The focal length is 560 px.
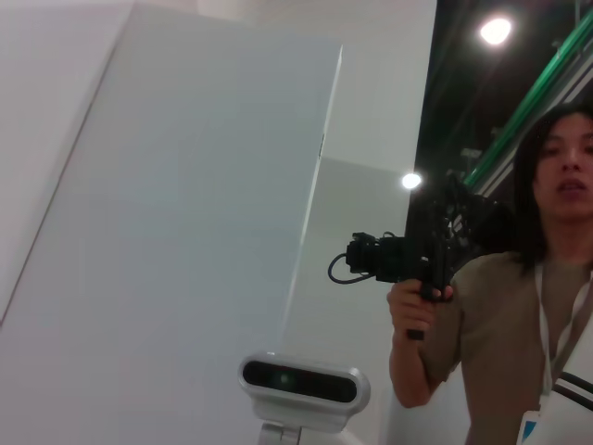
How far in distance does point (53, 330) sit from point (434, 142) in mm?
4329

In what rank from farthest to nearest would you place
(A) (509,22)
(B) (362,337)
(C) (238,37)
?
(A) (509,22)
(B) (362,337)
(C) (238,37)

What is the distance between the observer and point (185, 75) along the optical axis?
978mm

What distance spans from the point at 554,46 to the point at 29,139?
11.846 feet

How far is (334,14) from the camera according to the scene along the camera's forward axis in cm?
235.8

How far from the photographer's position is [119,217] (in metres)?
0.861

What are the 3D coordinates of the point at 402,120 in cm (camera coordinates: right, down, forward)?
(43.3, -40.6, 218.5)

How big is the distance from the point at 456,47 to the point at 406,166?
2065 millimetres

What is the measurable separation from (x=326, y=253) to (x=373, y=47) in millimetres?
911

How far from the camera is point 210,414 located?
0.761 metres

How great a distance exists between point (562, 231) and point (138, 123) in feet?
2.340

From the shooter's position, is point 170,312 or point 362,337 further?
point 362,337

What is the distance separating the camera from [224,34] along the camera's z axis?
102.4 cm

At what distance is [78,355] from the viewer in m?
0.776

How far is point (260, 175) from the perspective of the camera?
91.0 centimetres

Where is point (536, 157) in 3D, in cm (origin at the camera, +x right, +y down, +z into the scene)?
(42.0, -11.6, 97.3)

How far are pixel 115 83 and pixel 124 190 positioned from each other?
8.03 inches

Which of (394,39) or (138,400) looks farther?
(394,39)

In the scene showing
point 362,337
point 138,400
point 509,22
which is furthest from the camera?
point 509,22

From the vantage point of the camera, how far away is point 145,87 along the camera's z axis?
0.961 metres

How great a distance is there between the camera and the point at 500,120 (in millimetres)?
4321

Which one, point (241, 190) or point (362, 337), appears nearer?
point (241, 190)

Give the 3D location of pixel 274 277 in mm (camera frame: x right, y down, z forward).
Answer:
(-23, 79, 844)
